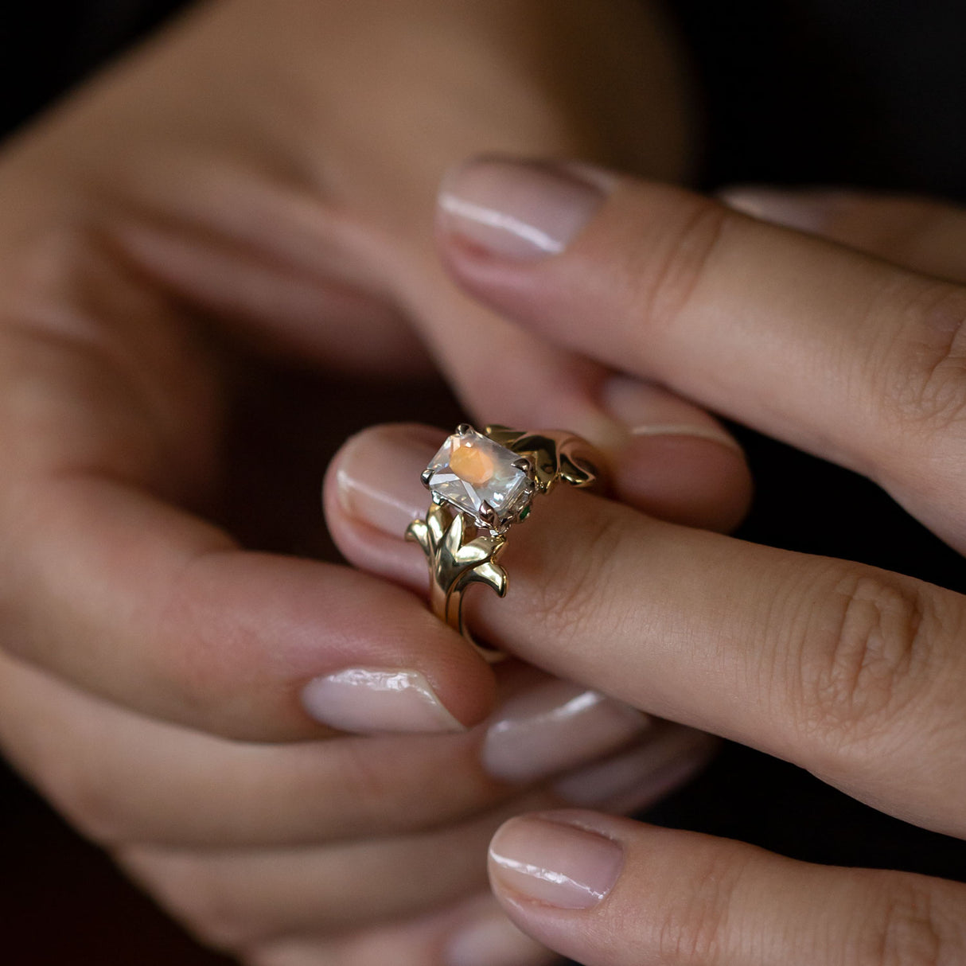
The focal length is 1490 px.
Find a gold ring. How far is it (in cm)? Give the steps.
Location: (487, 506)
Edge pixels: (431, 606), (539, 431)
Span in pixels = √((539 − 431)² + (606 − 431)²) = 206 px
True span ≈ 1.8 cm
Distance from the camera = focal length × true span ÷ span in pixels = 1490 × 1.8 ÷ 206 = 13.0 cm
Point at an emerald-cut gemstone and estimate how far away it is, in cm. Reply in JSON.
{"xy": [479, 479], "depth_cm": 12.7}
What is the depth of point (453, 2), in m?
0.187
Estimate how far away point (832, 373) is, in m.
0.138
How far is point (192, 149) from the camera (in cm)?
18.2
